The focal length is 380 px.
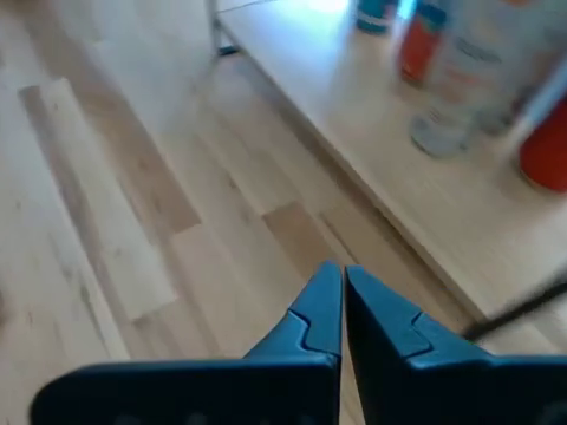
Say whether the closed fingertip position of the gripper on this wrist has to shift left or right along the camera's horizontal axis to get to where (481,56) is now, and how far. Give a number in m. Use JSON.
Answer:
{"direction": "right", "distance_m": 0.110}

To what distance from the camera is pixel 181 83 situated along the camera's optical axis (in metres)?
0.420

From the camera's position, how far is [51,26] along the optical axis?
46.0 centimetres

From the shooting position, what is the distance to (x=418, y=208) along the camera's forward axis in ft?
0.956

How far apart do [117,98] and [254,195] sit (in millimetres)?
183

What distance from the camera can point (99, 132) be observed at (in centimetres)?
37.4

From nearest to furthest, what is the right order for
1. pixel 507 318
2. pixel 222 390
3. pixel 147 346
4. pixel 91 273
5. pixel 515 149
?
pixel 222 390 → pixel 507 318 → pixel 147 346 → pixel 91 273 → pixel 515 149

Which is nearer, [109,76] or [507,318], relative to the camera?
[507,318]

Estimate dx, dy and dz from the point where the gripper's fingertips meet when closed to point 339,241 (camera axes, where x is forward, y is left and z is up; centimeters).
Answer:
(21.4, -2.9, -0.6)

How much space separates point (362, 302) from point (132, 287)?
0.250 m

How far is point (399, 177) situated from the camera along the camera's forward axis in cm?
30.7

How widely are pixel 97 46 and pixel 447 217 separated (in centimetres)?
41.6

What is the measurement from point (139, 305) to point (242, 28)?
294mm

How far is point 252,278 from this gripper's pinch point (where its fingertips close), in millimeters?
200

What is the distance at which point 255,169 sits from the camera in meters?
0.360

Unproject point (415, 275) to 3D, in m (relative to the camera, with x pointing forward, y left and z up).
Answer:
(0.308, -0.109, -0.052)

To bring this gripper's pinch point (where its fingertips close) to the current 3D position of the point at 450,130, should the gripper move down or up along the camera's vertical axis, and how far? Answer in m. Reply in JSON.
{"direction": "up", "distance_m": 0.083}

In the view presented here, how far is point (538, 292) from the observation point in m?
0.256

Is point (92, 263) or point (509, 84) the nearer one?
point (509, 84)

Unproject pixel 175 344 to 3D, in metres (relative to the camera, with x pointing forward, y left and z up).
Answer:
(0.270, 0.074, -0.091)

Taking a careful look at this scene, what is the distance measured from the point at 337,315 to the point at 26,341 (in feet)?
0.901

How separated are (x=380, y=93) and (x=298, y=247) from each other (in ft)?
0.562

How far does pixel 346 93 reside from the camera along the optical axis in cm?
36.1

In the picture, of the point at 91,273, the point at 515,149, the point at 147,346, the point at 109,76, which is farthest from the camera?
the point at 109,76

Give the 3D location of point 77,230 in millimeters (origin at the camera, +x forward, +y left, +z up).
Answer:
(315, 162, -15)

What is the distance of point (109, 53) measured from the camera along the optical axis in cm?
43.9
